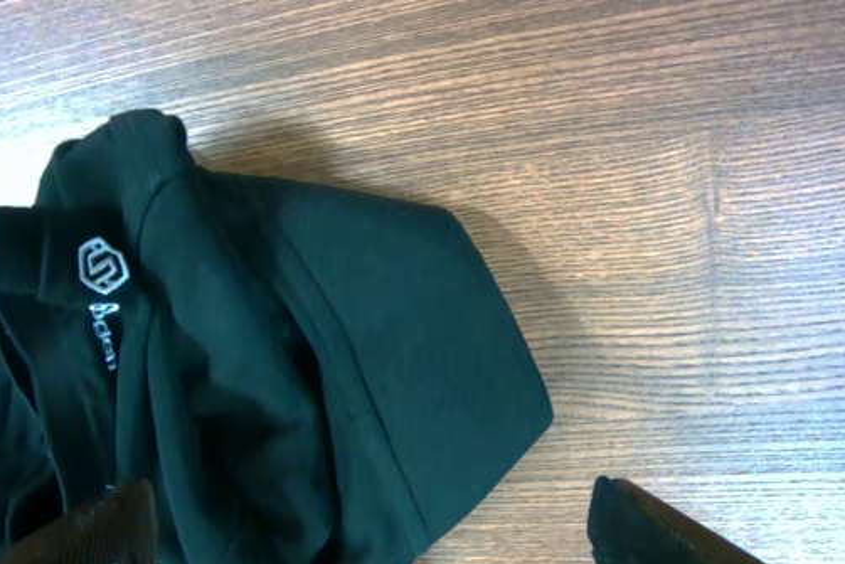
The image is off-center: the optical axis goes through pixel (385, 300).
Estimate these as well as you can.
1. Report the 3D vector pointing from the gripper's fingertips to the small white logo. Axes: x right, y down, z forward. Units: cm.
(-9.6, -4.7, 9.1)
